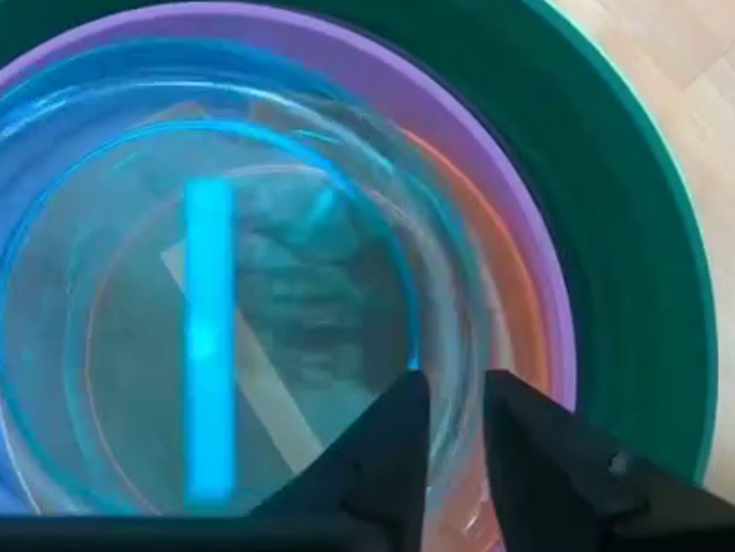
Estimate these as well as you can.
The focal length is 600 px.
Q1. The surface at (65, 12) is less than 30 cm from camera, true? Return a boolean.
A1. True

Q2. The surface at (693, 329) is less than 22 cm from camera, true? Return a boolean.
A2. True

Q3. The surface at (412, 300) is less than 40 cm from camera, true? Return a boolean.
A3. True

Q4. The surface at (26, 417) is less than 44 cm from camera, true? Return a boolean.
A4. True

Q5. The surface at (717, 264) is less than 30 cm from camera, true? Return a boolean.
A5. True

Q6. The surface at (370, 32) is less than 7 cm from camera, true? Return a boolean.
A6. False

